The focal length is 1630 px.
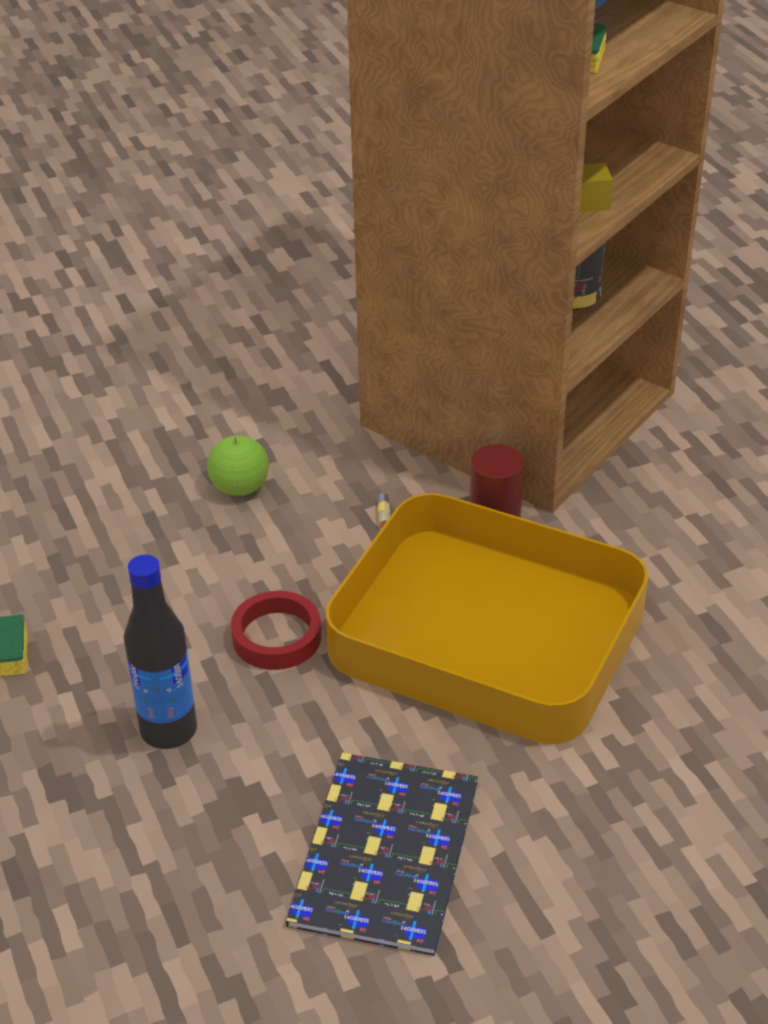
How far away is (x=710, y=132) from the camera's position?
8.639ft

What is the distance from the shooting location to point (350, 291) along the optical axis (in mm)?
2303

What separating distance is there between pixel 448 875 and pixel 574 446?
2.173ft

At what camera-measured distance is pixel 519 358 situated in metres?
1.832

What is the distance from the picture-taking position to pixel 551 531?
1.833m

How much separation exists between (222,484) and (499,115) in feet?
1.833

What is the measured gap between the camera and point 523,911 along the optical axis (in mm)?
1520

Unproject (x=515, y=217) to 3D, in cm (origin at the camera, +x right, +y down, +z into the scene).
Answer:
(13.9, -31.1, 172.1)

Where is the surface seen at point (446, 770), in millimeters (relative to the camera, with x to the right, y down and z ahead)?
(63, 261, 1648)

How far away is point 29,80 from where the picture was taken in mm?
2808

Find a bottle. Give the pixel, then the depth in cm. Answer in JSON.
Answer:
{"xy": [158, 661], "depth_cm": 158.9}

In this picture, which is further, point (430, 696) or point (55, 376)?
point (55, 376)

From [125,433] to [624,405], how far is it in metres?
0.636

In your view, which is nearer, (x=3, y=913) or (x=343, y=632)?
(x=3, y=913)

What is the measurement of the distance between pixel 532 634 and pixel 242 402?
0.551m

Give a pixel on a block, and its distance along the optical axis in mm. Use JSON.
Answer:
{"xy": [596, 188], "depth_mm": 1768}

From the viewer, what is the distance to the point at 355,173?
183.2cm

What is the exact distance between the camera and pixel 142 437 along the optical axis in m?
2.061

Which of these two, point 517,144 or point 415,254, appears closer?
point 517,144
